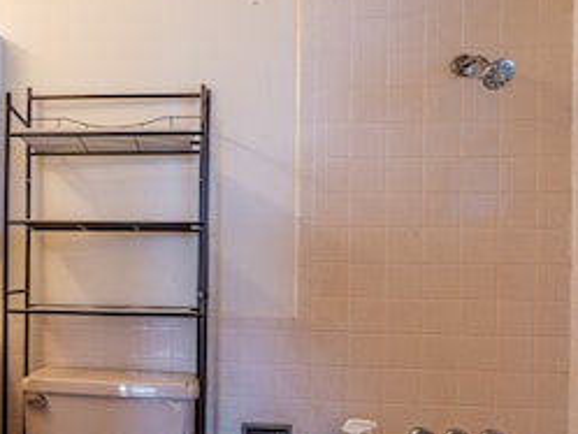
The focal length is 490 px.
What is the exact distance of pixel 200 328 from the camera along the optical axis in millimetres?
1442

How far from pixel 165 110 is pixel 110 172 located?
281mm

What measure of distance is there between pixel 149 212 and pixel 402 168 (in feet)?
2.66

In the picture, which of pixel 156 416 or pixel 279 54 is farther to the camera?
pixel 279 54

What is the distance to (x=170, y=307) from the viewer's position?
1.57 meters

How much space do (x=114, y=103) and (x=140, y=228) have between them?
19.2 inches

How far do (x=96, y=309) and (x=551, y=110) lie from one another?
152 cm

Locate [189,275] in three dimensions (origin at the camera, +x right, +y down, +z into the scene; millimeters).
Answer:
(-346, 194, 1600)

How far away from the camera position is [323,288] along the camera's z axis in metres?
1.69

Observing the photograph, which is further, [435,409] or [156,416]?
[435,409]

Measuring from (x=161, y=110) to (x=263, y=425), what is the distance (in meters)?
1.09

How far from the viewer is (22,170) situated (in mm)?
1491

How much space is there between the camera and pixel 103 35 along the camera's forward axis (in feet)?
5.28

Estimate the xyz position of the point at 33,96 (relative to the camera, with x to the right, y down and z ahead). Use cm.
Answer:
(-86, -42, 151)

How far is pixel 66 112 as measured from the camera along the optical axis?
156cm

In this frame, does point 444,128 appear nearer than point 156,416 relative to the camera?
No

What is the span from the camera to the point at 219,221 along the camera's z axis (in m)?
1.64

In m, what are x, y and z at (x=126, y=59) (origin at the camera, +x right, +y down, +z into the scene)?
(-0.56, -0.53, 1.62)

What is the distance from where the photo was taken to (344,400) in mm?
1667

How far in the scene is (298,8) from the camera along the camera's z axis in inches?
69.3

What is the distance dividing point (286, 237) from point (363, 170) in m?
0.32
